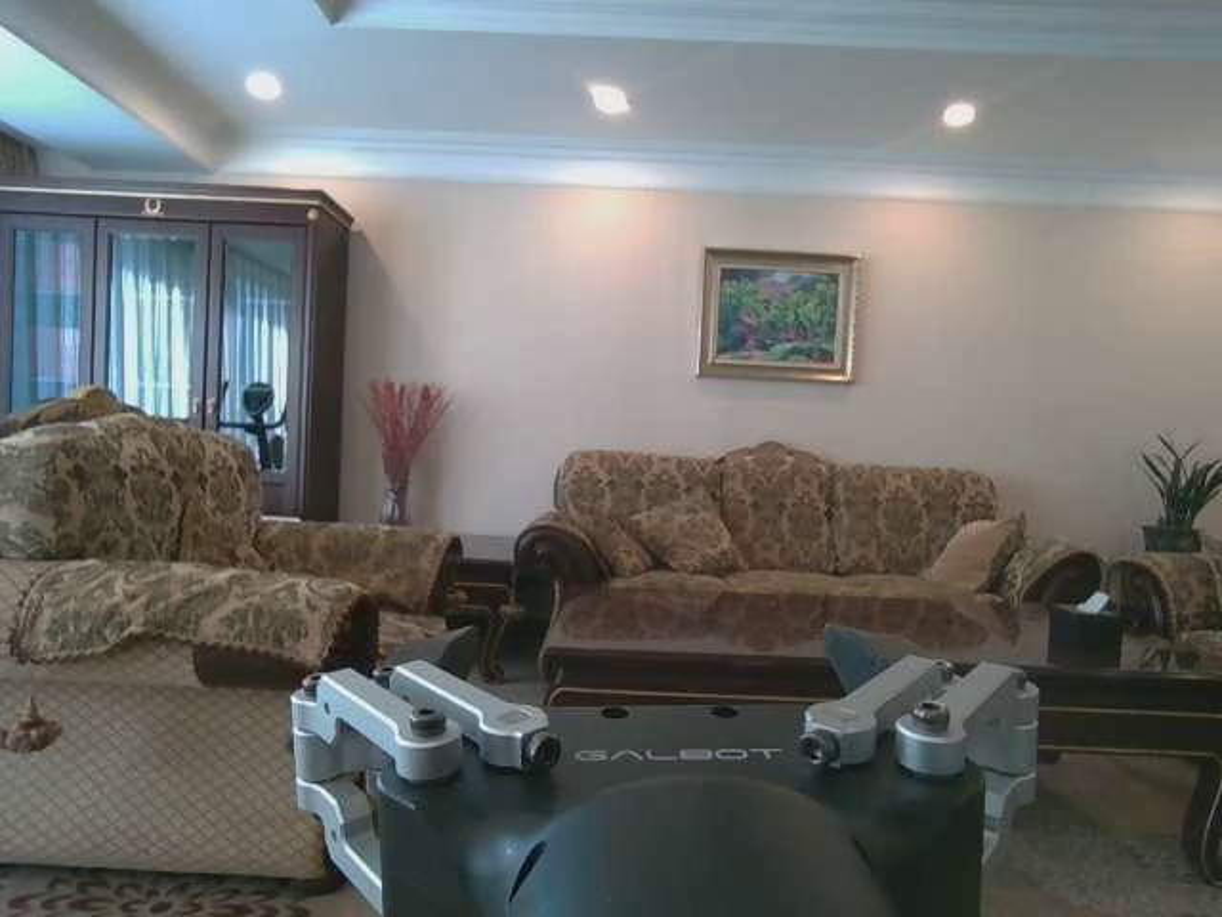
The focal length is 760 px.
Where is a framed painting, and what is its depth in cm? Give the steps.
Position in the image: (778, 314)
Endpoints: (703, 312), (853, 319)
Size in pixels = sqrt((853 - 703)^2 + (319 - 312)^2) = 150 px
Actual size: about 76.8 cm
Distance from the camera = focal length * actual size / size in pixels = 760 * 76.8 / 150 = 389.1 cm
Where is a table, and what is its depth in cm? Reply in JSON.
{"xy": [764, 639], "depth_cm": 189.2}
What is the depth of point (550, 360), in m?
3.840
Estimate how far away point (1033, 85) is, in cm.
306.9
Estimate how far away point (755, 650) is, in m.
1.777
